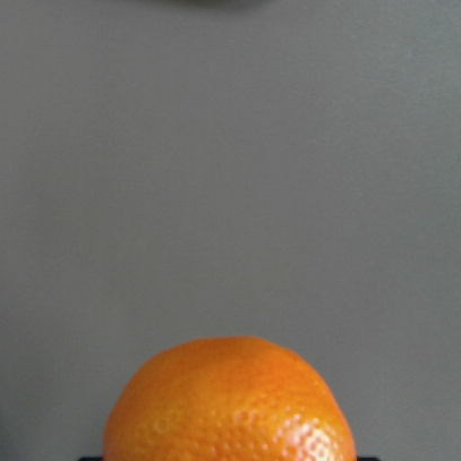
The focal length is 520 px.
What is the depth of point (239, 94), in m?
0.246
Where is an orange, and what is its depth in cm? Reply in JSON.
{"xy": [239, 399], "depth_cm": 12.0}
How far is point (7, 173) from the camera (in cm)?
25.7
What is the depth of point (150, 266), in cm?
24.3
